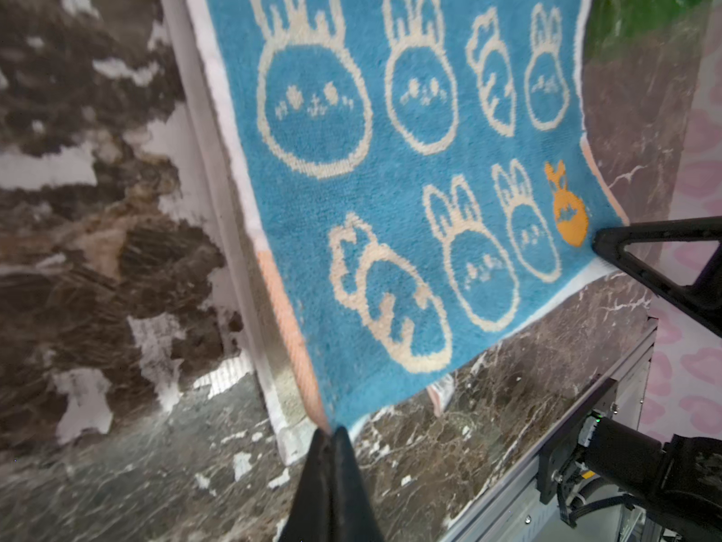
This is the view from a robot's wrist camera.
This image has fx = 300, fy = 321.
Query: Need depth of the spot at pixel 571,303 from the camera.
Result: 32.9 centimetres
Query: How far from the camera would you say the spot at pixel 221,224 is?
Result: 10.5 centimetres
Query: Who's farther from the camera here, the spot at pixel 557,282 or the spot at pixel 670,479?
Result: the spot at pixel 670,479
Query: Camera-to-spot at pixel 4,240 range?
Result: 7.1 centimetres
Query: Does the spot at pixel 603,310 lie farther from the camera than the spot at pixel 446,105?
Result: yep
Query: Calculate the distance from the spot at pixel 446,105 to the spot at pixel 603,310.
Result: 36.7 centimetres
